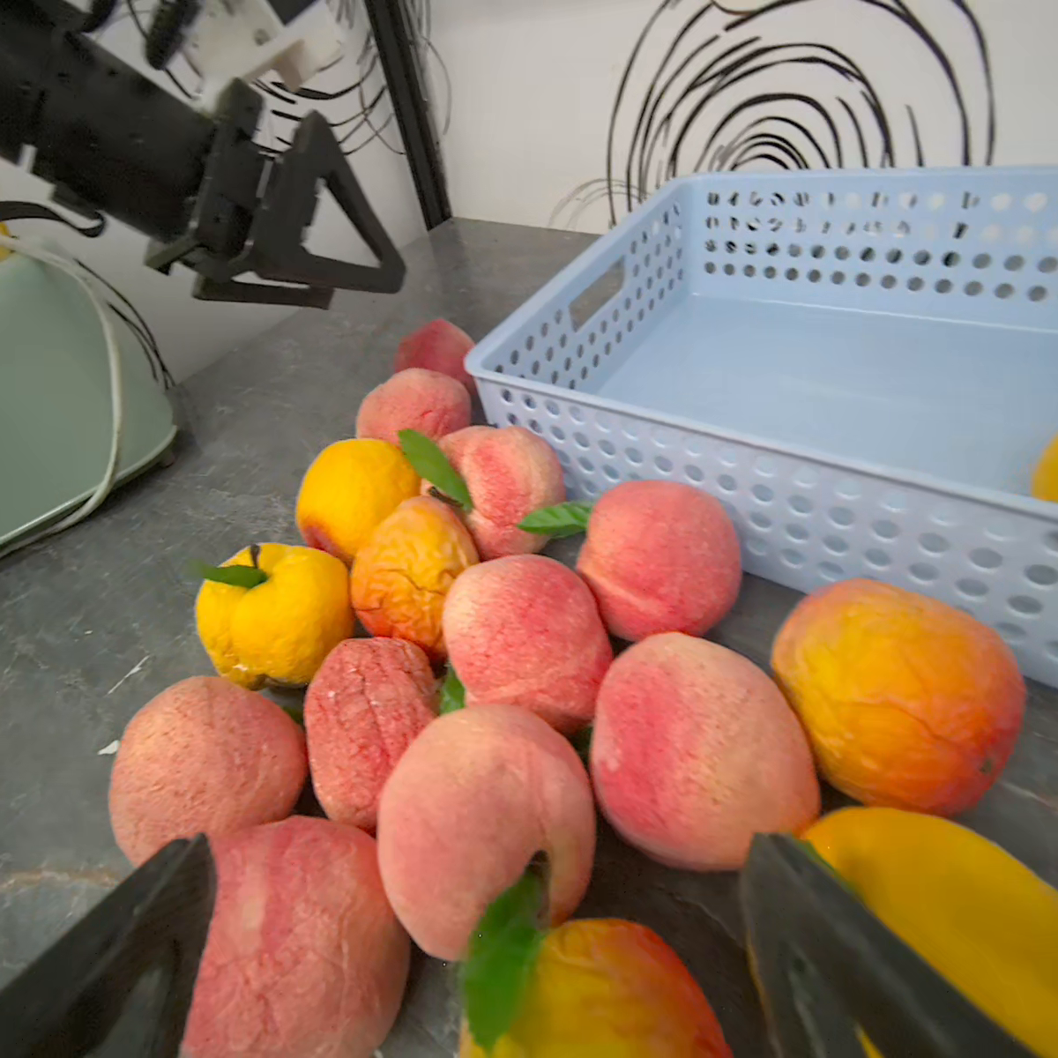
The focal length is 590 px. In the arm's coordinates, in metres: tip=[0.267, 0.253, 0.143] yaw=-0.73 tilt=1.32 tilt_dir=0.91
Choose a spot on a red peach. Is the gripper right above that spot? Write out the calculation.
Red peach: pixel (487, 799)
Spot straight below the gripper: (554, 981)
Error right in the image ≈ -0.013 m
Error up in the image ≈ 0.038 m
Image right, in the arm's axes = (cos(yaw), sin(yaw)) = (cos(-0.73), sin(-0.73)) = (0.745, -0.667)
Image up, in the arm's axes = (-sin(yaw), cos(yaw)) = (0.667, 0.745)
Move = error right * image right + error up * image up = -0.013 * (0.745, -0.667) + 0.038 * (0.667, 0.745) = (0.016, 0.037) m
Goal = tip + move = (0.267, 0.253) + (0.016, 0.037) = (0.283, 0.290) m
Length of the move = sqrt(0.016^2 + 0.037^2) = 0.040 m
Lined up (within 0.02 m)? 0.040 >= 0.02, so no
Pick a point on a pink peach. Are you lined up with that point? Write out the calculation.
Pink peach: pixel (210, 765)
Spot straight below the gripper: (554, 981)
Error right in the image ≈ -0.121 m
Error up in the image ≈ 0.068 m
Image right, in the arm's axes = (cos(yaw), sin(yaw)) = (cos(-0.73), sin(-0.73)) = (0.745, -0.667)
Image up, in the arm's axes = (-sin(yaw), cos(yaw)) = (0.667, 0.745)
Move = error right * image right + error up * image up = -0.121 * (0.745, -0.667) + 0.068 * (0.667, 0.745) = (-0.045, 0.131) m
Goal = tip + move = (0.267, 0.253) + (-0.045, 0.131) = (0.222, 0.384) m
Length of the move = sqrt((-0.045)^2 + 0.131^2) = 0.139 m
Lined up (within 0.02 m)? 0.139 >= 0.02, so no
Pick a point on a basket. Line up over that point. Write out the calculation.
Basket: pixel (833, 346)
Spot straight below the gripper: (554, 981)
Error right in the image ≈ 0.198 m
Error up in the image ≈ 0.315 m
Image right, in the arm's axes = (cos(yaw), sin(yaw)) = (cos(-0.73), sin(-0.73)) = (0.745, -0.667)
Image up, in the arm's axes = (-sin(yaw), cos(yaw)) = (0.667, 0.745)
Move = error right * image right + error up * image up = 0.198 * (0.745, -0.667) + 0.315 * (0.667, 0.745) = (0.358, 0.103) m
Goal = tip + move = (0.267, 0.253) + (0.358, 0.103) = (0.625, 0.356) m
Length of the move = sqrt(0.358^2 + 0.103^2) = 0.373 m
Lined up to begin with (within 0.02 m)? 0.373 >= 0.02, so no
